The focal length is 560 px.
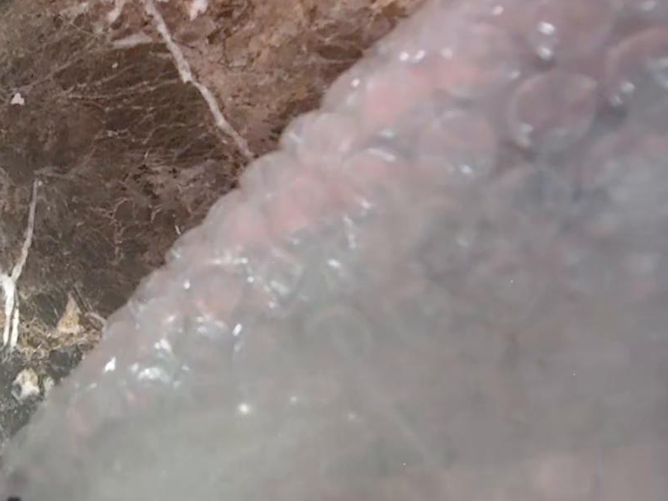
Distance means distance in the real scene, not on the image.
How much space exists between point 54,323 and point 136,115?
8.6 centimetres

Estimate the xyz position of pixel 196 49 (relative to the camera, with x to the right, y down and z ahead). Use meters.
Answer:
(-0.050, -0.070, 0.198)

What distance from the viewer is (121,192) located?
203mm

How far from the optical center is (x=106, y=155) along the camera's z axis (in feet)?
0.679

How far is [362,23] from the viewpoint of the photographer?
0.179m

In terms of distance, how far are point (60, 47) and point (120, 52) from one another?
0.036 metres

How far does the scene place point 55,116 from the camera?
0.217 m

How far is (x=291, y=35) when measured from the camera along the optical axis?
0.611 ft

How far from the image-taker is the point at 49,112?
8.61 inches

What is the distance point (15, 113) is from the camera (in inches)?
8.90

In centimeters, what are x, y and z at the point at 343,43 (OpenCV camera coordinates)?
(0.2, -6.1, 18.0)

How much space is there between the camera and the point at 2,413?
8.37 inches

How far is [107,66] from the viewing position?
21.0cm

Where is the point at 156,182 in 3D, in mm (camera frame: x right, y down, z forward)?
(-66, -23, 198)
